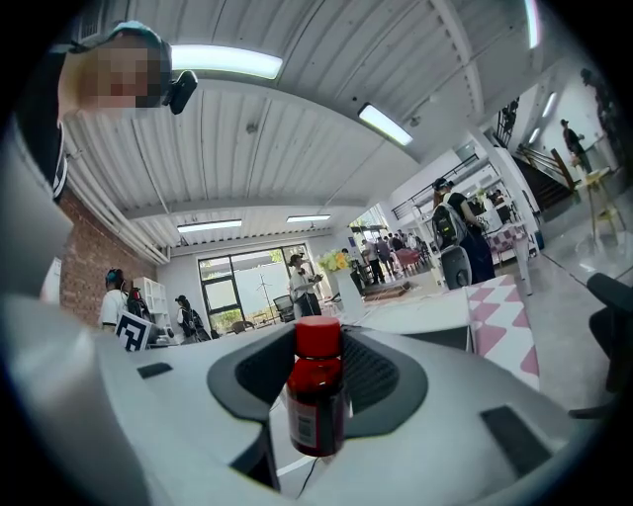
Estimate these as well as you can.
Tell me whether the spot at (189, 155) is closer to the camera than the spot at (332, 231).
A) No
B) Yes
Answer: B
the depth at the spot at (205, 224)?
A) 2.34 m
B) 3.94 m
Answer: A
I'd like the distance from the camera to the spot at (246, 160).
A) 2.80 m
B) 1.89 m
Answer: B
